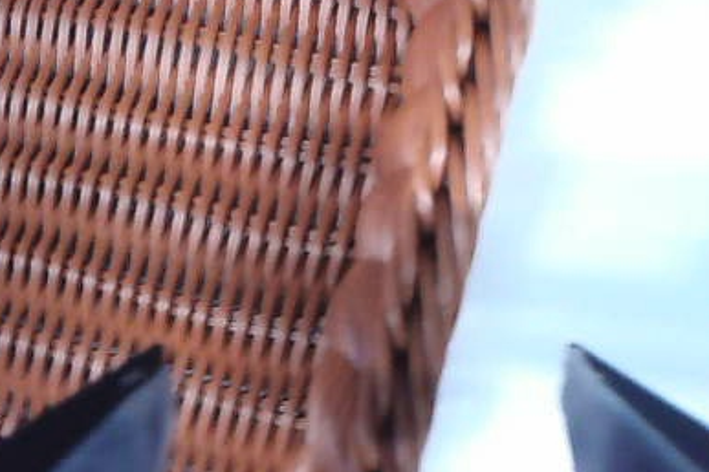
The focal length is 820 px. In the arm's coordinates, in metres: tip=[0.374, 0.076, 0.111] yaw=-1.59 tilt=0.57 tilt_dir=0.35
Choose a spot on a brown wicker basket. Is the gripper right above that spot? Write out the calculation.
Brown wicker basket: at (143, 53)
Where the gripper would land: (376, 405)
Error right in the image ≈ -0.080 m
Error up in the image ≈ 0.085 m
Image right, in the arm's axes = (cos(yaw), sin(yaw)) = (cos(-1.59), sin(-1.59)) = (-0.019, -1.000)
Image up, in the arm's axes = (-sin(yaw), cos(yaw)) = (1.000, -0.019)
Move = error right × image right + error up × image up = -0.080 × (-0.019, -1.000) + 0.085 × (1.000, -0.019) = (0.087, 0.078) m
Target = tip + move = (0.374, 0.076) + (0.087, 0.078) = (0.461, 0.154) m
Length of the move = √(0.087² + 0.078²) = 0.117 m
Lined up (within 0.02 m)? 0.117 ≥ 0.02, so no
